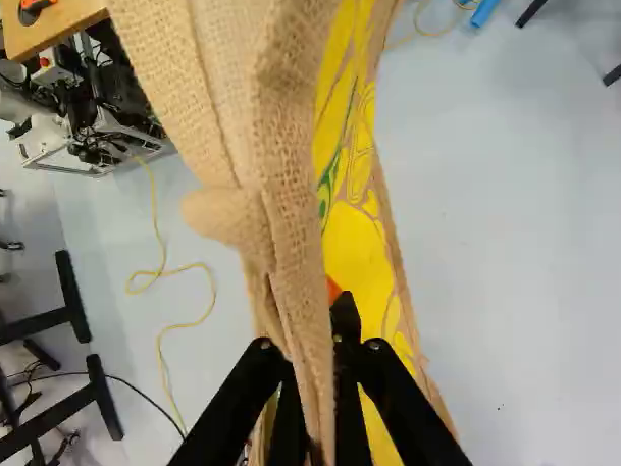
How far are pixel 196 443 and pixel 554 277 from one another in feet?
4.802

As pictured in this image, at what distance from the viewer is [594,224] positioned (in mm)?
971

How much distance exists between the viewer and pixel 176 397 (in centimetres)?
140.6

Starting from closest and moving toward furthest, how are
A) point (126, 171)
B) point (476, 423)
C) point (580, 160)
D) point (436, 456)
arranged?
point (436, 456) → point (580, 160) → point (476, 423) → point (126, 171)

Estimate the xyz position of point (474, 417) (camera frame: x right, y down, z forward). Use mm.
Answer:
(805, 907, 1107)

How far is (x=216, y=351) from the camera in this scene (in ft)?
4.395

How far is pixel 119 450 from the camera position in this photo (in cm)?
151.8

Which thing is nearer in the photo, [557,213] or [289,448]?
[289,448]

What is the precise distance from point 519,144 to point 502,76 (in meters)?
0.298

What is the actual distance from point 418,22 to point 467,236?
0.972 meters

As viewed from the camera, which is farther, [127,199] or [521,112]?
[127,199]

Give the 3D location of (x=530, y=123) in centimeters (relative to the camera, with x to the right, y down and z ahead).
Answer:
(94.2, -46.6, 100.4)

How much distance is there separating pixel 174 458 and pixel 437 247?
1205 mm

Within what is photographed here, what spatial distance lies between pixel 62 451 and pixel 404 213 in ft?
8.919

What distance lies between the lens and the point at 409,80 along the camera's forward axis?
3.570 feet

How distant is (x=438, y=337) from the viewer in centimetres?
112.0

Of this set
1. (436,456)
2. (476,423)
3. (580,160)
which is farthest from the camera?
(476,423)

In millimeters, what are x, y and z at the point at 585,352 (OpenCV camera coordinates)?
(1253, 542, 998)

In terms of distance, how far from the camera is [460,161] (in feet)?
3.499

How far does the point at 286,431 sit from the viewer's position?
8.4 centimetres

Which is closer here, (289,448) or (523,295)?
(289,448)

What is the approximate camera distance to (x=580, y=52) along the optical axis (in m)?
0.944

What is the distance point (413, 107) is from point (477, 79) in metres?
0.287
